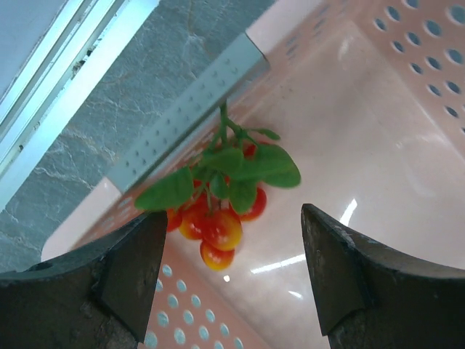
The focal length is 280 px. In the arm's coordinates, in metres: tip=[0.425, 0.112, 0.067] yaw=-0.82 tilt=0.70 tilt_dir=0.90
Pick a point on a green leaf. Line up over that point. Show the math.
Green leaf: pixel (173, 189)
Spot straight below the gripper: (234, 206)
Offset right in the picture ≈ -0.025 m
Offset up in the picture ≈ 0.016 m
Picture right, in the arm's axes = (cos(yaw), sin(yaw)) = (cos(-0.82), sin(-0.82)) = (0.682, -0.731)
Picture up, in the arm's axes = (-sin(yaw), cos(yaw)) = (0.731, 0.682)
Move = offset right * picture right + offset up * picture up = -0.025 * (0.682, -0.731) + 0.016 * (0.731, 0.682) = (-0.005, 0.029) m
Target = tip + move = (0.425, 0.112) + (-0.005, 0.029) = (0.420, 0.141) m
Distance to move = sqrt((-0.005)^2 + 0.029^2) = 0.029 m
Lined up before the move (within 0.02 m)? 0.029 >= 0.02, so no
